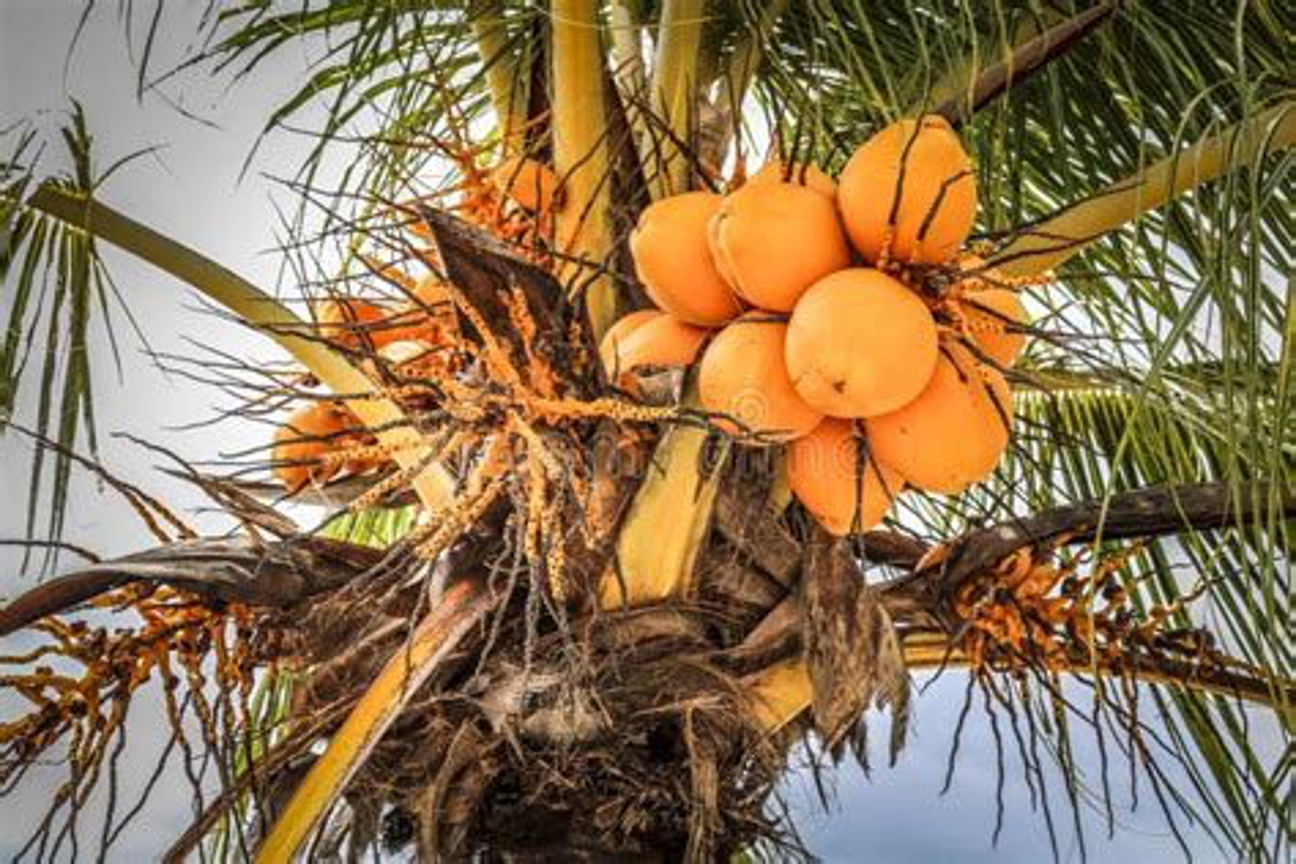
In the real scene, the orange inflorescence at column 1064, row 613 and the green stalk at column 263, row 321 are separated by 1.0 m, point to point.
In the real scene, the orange coconut at column 947, row 427 and the coconut bunch at column 838, row 324 are separated by 0.2 m, point to point.
In the real scene, the single coconut at column 859, row 345 and the yellow frond stalk at column 665, row 523 are separated by 0.5 m, point to point.
In the real scene, the point at column 272, row 619 and the point at column 780, row 206 are separated by 0.8 m, point to point.
In the real scene, the point at column 679, row 728 and the point at column 854, row 671 are separated by 0.2 m, point to point.
From the viewpoint of this photo, the green stalk at column 263, row 321 is 3.0 m away.
The camera is separated from the orange inflorescence at column 1064, row 613 by 2.9 m.
Of the pair the yellow frond stalk at column 665, row 523 and the coconut bunch at column 838, row 324, the one farther out is the yellow frond stalk.
